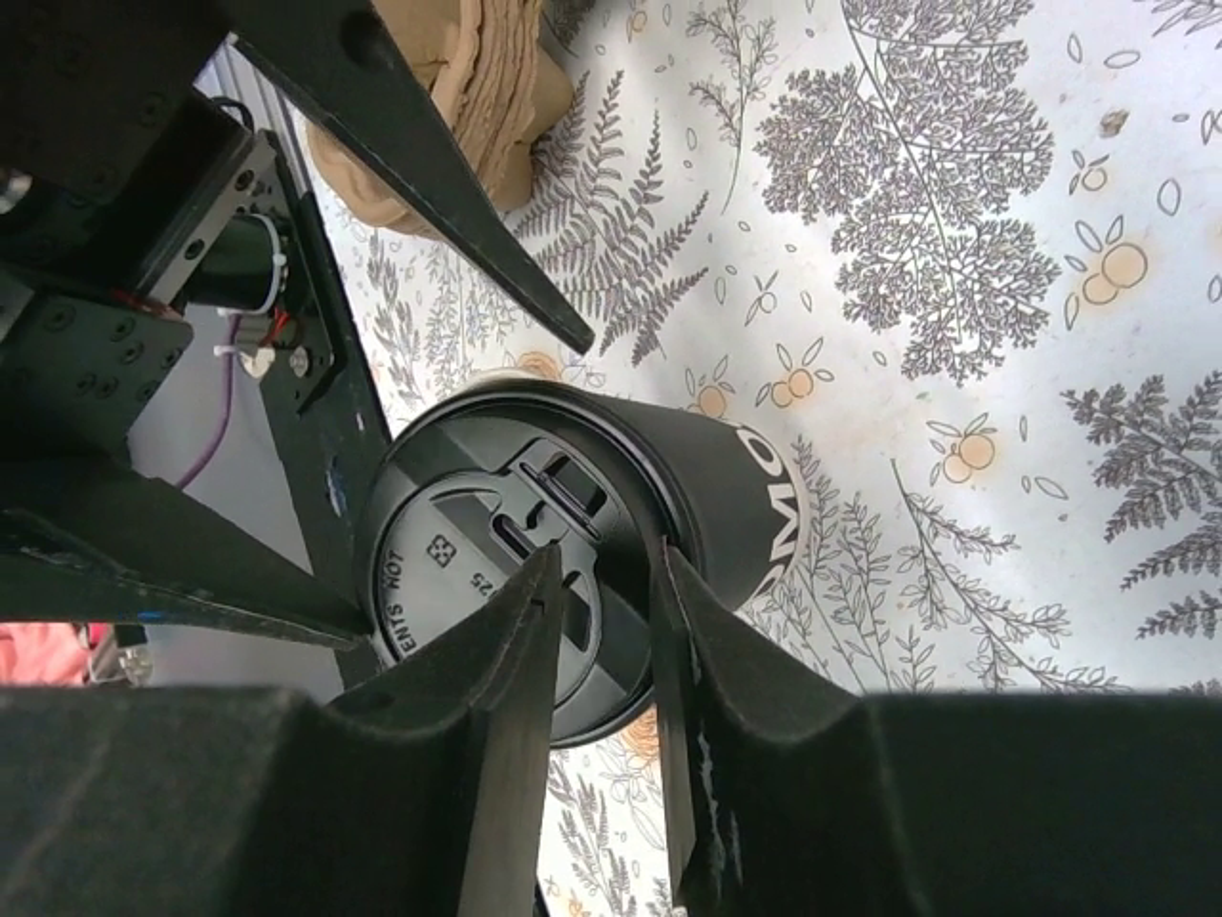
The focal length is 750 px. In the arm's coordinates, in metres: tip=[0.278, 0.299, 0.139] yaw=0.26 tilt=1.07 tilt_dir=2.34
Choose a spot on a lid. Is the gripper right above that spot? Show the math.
Lid: at (449, 554)
Going straight down, the gripper lands at: (639, 558)
Offset right in the image ≈ -0.047 m
Offset up in the image ≈ -0.002 m
Image right, in the arm's axes = (cos(yaw), sin(yaw)) = (cos(0.26), sin(0.26)) = (0.966, 0.257)
Image up, in the arm's axes = (-sin(yaw), cos(yaw)) = (-0.257, 0.966)
Move = offset right × image right + offset up × image up = -0.047 × (0.966, 0.257) + (-0.002) × (-0.257, 0.966) = (-0.045, -0.014) m
Goal = tip + move = (0.278, 0.299) + (-0.045, -0.014) = (0.233, 0.285) m
Length of the move = √((-0.045)² + (-0.014)²) = 0.047 m
Lined up (within 0.02 m)? 0.047 ≥ 0.02, so no
